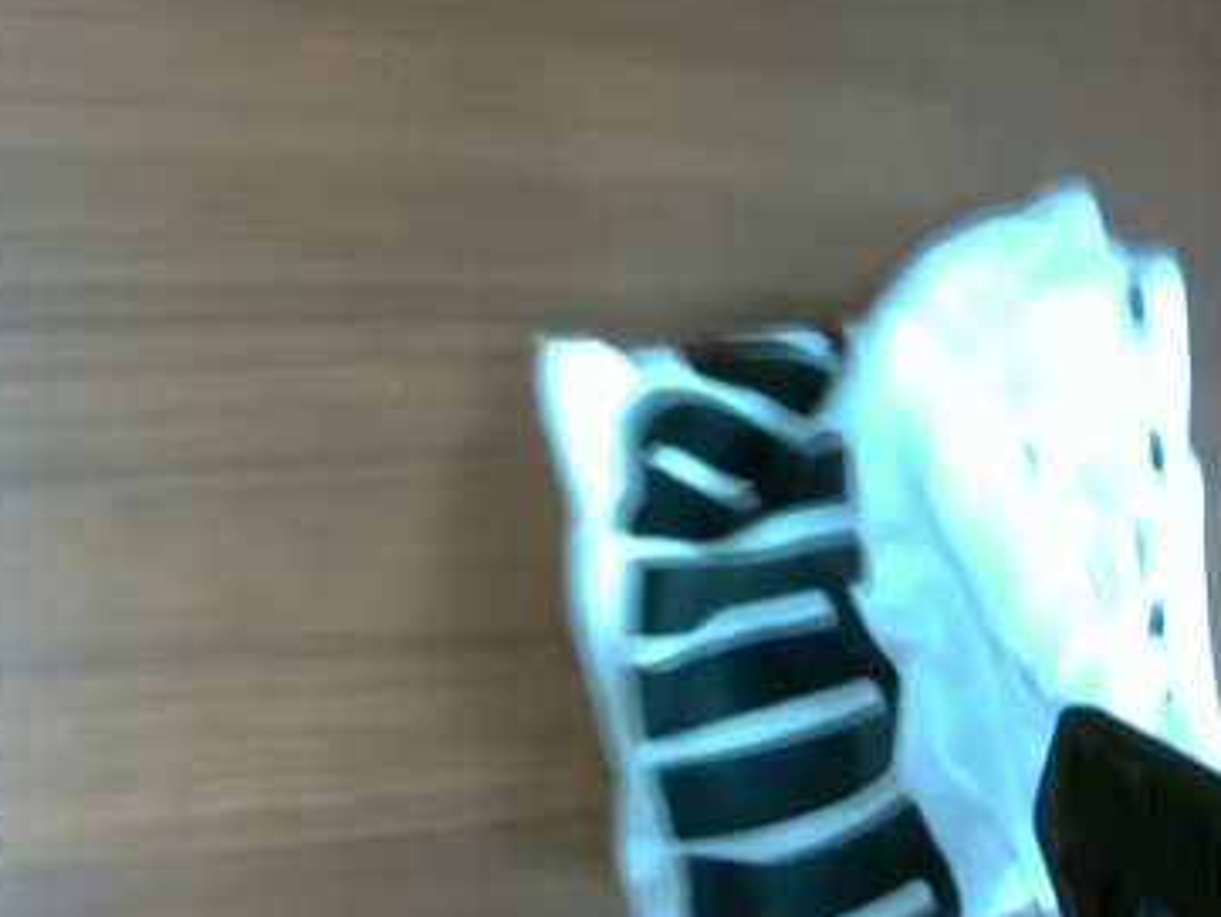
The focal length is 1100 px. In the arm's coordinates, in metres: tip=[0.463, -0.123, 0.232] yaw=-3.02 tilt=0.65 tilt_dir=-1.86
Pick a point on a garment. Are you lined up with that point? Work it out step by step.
Garment: pixel (891, 499)
Going straight down, the gripper lands at: (279, 583)
Gap right in the image ≈ 0.181 m
Gap up in the image ≈ 0.027 m
Image right, in the arm's axes = (cos(yaw), sin(yaw)) = (cos(-3.02), sin(-3.02)) = (-0.993, -0.121)
Image up, in the arm's axes = (-sin(yaw), cos(yaw)) = (0.121, -0.993)
Move = gap right × image right + gap up × image up = 0.181 × (-0.993, -0.121) + 0.027 × (0.121, -0.993) = (-0.176, -0.049) m
Goal = tip + move = (0.463, -0.123) + (-0.176, -0.049) = (0.287, -0.172) m
Distance to move = √((-0.176)² + (-0.049)²) = 0.183 m
Lined up (within 0.02 m)? 0.183 ≥ 0.02, so no
